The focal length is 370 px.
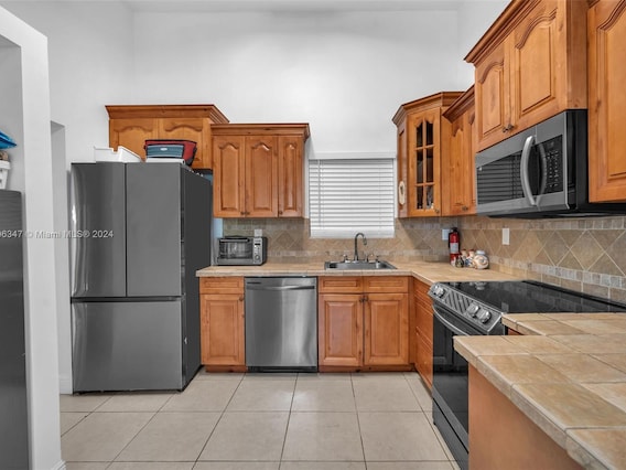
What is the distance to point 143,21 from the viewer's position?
390 centimetres

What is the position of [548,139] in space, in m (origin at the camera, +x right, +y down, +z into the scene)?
(1.00, -0.41, 1.54)

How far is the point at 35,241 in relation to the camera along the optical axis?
180 centimetres

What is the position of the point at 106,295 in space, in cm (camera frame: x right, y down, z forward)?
(-159, 46, 291)

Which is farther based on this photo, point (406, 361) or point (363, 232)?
point (363, 232)

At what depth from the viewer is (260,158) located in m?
3.52

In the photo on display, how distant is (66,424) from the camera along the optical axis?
2.52 meters

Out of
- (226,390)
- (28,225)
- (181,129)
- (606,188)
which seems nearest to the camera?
(606,188)

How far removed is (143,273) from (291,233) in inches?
58.6

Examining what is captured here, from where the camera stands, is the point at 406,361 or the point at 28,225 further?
the point at 406,361

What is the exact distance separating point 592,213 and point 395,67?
2.77 m

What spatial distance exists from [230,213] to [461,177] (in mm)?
2082

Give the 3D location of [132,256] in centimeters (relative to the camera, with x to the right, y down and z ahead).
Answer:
(-138, 17, 290)

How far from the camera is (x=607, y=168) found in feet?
4.34

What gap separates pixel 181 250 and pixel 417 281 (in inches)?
75.1

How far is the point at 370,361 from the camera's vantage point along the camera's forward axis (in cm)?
317

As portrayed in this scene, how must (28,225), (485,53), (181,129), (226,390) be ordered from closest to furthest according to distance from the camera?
(28,225), (485,53), (226,390), (181,129)

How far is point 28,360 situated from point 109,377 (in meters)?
1.31

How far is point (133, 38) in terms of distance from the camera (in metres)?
3.91

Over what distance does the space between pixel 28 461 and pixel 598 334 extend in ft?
8.00

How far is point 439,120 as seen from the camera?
3.12 meters

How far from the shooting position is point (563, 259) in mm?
2148

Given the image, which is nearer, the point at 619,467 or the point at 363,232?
the point at 619,467
